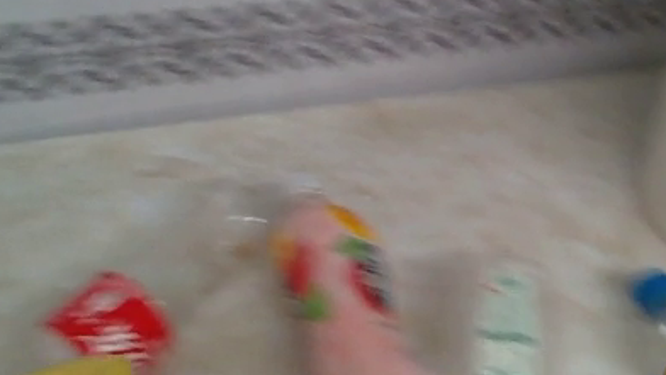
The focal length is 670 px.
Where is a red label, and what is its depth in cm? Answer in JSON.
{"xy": [114, 321], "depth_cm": 35.9}
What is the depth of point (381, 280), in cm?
40.9
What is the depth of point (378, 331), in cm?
36.9
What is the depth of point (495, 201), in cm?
54.0
